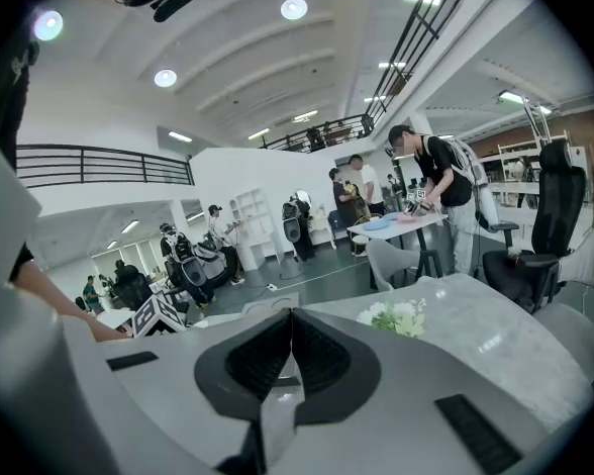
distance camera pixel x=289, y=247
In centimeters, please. About 410.5 centimeters.
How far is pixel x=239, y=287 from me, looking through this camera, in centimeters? Looks like 291.0 centimeters.
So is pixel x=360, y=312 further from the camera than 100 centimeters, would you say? No
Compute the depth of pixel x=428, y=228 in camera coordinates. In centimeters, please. That's 279.4 centimeters.
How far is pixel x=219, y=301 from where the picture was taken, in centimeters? Around 248.2 centimeters.
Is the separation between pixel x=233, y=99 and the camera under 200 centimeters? No
